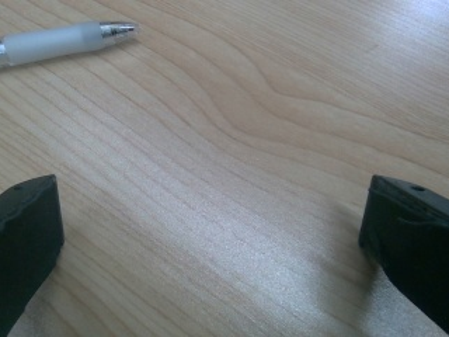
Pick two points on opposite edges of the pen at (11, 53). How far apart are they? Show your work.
Actual size ≈ 1.1 cm
Edges: (9, 36), (14, 65)
Apparent size = sqrt((14 - 9)^2 + (65 - 36)^2) = 29 px
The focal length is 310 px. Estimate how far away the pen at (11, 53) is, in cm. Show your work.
Distance = focal length * actual size / apparent size = 310 * 1.1 / 29 = 11.8 cm
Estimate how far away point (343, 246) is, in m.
0.095
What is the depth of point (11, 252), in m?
0.062
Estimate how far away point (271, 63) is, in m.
0.129
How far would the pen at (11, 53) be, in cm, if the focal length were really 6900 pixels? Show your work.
Distance = focal length * actual size / apparent size = 6900 * 1.1 / 29 = 261.7 cm
